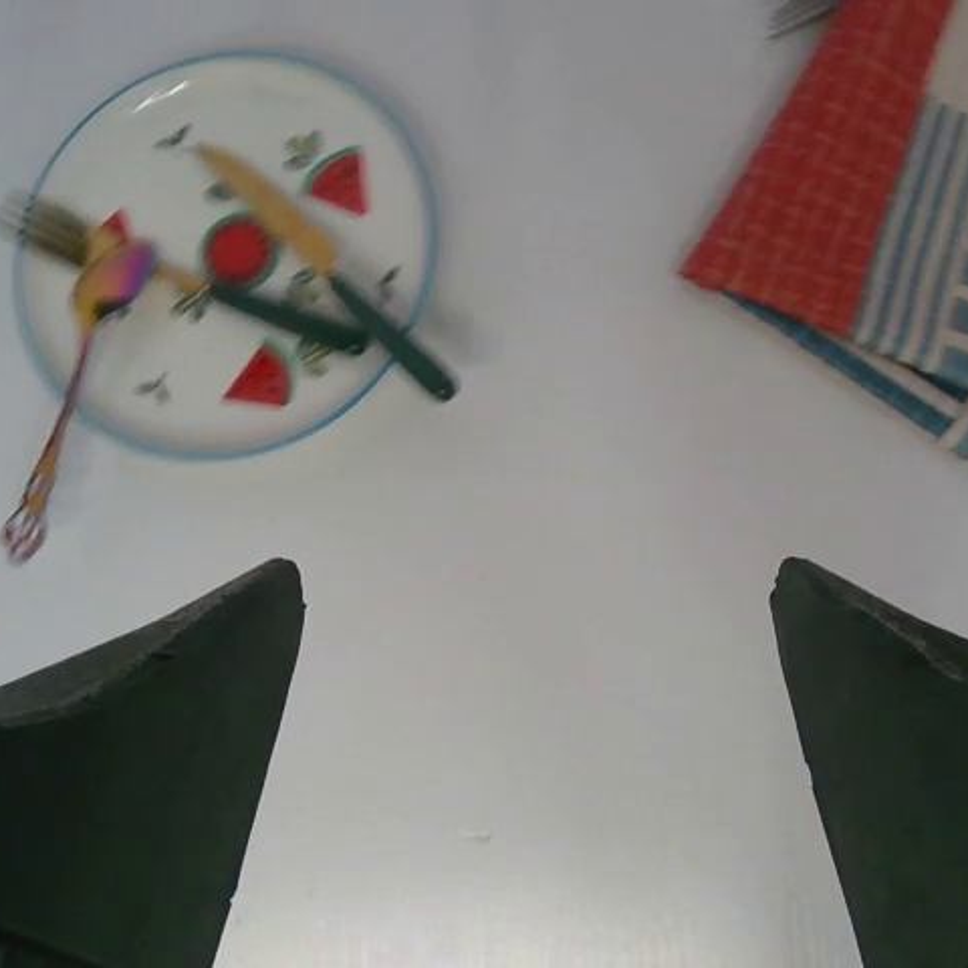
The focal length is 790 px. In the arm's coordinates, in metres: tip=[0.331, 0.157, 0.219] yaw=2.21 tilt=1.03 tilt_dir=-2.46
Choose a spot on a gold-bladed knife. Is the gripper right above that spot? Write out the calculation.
Gold-bladed knife: at (263, 196)
Spot straight below the gripper: (572, 584)
Offset right in the picture ≈ -0.150 m
Offset up in the picture ≈ 0.192 m
Picture right, in the arm's axes = (cos(yaw), sin(yaw)) = (cos(2.21), sin(2.21)) = (-0.597, 0.803)
Picture up, in the arm's axes = (-sin(yaw), cos(yaw)) = (-0.803, -0.597)
Move = offset right × picture right + offset up × picture up = -0.150 × (-0.597, 0.803) + 0.192 × (-0.803, -0.597) = (-0.065, -0.235) m
Target = tip + move = (0.331, 0.157) + (-0.065, -0.235) = (0.266, -0.078) m
Length of the move = √((-0.065)² + (-0.235)²) = 0.244 m
Lined up (within 0.02 m)? 0.244 ≥ 0.02, so no
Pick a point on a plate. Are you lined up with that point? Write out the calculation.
Plate: at (168, 361)
Spot straight below the gripper: (572, 584)
Offset right in the picture ≈ -0.197 m
Offset up in the picture ≈ 0.109 m
Picture right, in the arm's axes = (cos(yaw), sin(yaw)) = (cos(2.21), sin(2.21)) = (-0.597, 0.803)
Picture up, in the arm's axes = (-sin(yaw), cos(yaw)) = (-0.803, -0.597)
Move = offset right × picture right + offset up × picture up = -0.197 × (-0.597, 0.803) + 0.109 × (-0.803, -0.597) = (0.030, -0.223) m
Target = tip + move = (0.331, 0.157) + (0.030, -0.223) = (0.361, -0.066) m
Length of the move = √(0.030² + (-0.223)²) = 0.225 m
Lined up (within 0.02 m)? 0.225 ≥ 0.02, so no
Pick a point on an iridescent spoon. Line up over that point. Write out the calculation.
Iridescent spoon: at (105, 287)
Spot straight below the gripper: (572, 584)
Offset right in the picture ≈ -0.223 m
Offset up in the picture ≈ 0.144 m
Picture right, in the arm's axes = (cos(yaw), sin(yaw)) = (cos(2.21), sin(2.21)) = (-0.597, 0.803)
Picture up, in the arm's axes = (-sin(yaw), cos(yaw)) = (-0.803, -0.597)
Move = offset right × picture right + offset up × picture up = -0.223 × (-0.597, 0.803) + 0.144 × (-0.803, -0.597) = (0.017, -0.265) m
Target = tip + move = (0.331, 0.157) + (0.017, -0.265) = (0.348, -0.108) m
Length of the move = √(0.017² + (-0.265)²) = 0.266 m
Lined up before the move (within 0.02 m)? 0.266 ≥ 0.02, so no
